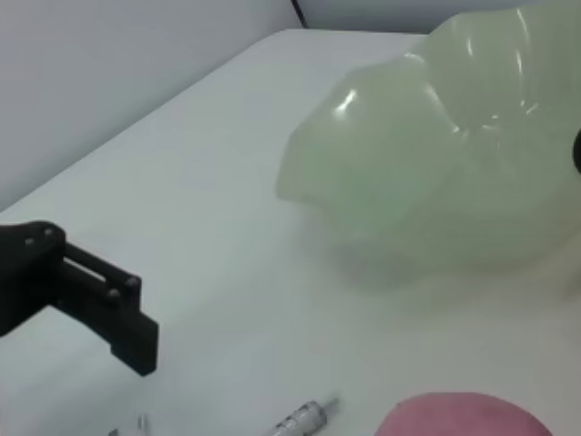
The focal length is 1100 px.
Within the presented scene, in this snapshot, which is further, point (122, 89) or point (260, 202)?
point (122, 89)

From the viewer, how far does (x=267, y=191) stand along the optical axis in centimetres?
69.3

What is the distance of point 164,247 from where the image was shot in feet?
2.250

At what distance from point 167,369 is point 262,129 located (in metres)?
0.278

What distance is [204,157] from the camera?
2.596 ft

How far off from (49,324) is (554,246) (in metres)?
0.310

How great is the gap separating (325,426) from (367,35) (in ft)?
1.541

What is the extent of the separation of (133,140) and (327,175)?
1.128ft

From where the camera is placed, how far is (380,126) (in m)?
0.627

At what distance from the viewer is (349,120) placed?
62.4 centimetres

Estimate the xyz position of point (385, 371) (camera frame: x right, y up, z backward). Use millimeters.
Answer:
(41, -66, -474)

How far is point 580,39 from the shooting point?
596mm

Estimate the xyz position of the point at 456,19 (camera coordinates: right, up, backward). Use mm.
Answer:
(94, 112, -638)

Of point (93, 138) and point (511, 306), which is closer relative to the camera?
point (511, 306)

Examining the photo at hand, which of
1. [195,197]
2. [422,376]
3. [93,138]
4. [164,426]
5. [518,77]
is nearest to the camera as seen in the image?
[422,376]

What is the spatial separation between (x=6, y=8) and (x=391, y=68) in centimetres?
36.9

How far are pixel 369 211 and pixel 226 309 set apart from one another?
0.302ft

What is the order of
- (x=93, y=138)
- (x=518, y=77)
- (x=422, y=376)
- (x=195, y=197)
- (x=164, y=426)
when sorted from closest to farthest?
(x=422, y=376), (x=164, y=426), (x=518, y=77), (x=195, y=197), (x=93, y=138)

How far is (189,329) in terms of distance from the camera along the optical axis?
0.580 metres

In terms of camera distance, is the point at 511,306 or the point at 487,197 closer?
the point at 511,306

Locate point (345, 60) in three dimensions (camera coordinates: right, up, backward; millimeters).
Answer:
(41, 118, -840)

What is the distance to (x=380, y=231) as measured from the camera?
0.493 metres

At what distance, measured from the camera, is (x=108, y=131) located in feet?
3.047
